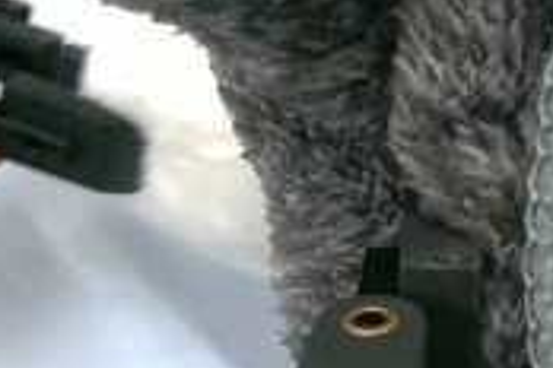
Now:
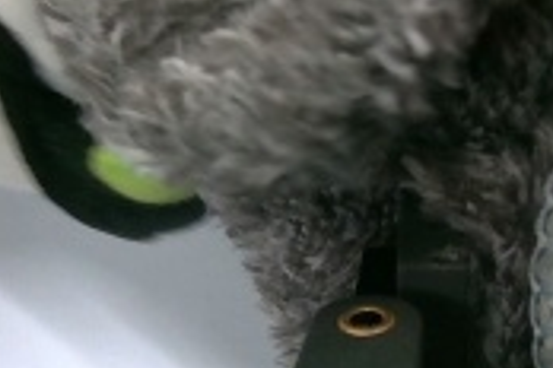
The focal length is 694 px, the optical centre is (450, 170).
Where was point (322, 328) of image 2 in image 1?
on the gripper
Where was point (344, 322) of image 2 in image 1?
on the gripper
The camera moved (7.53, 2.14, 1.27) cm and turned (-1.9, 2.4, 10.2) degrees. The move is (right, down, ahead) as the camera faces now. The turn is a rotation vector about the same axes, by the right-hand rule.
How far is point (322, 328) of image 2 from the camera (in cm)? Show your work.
In image 1: it moves with the camera, so can't triangulate
Estimated depth ≈ 7.0 cm
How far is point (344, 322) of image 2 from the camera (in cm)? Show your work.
In image 1: it moves with the camera, so can't triangulate
Estimated depth ≈ 7.2 cm
